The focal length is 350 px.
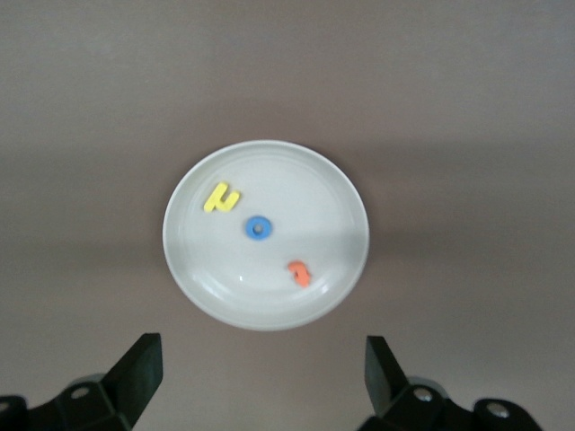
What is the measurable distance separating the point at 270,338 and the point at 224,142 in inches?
9.02

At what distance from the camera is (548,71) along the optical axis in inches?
12.31

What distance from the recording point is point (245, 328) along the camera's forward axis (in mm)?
371

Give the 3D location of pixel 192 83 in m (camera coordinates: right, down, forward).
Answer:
(-0.087, -0.119, 0.309)

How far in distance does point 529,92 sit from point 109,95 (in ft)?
1.26

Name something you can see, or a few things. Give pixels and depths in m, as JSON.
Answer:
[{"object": "plate", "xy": [207, 277], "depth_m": 0.364}]

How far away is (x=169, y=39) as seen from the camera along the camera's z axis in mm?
297

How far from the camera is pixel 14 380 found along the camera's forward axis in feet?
1.37

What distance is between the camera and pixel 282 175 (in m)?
0.33

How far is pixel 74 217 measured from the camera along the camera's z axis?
13.73 inches

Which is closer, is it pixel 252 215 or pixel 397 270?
pixel 252 215

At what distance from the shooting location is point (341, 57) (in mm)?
305

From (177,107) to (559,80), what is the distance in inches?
13.77

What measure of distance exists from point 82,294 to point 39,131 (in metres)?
0.17

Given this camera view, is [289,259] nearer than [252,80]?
No

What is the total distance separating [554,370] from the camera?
427mm

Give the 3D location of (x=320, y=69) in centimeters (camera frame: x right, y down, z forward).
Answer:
(2.7, -13.1, 30.8)

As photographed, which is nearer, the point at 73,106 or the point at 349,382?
the point at 73,106
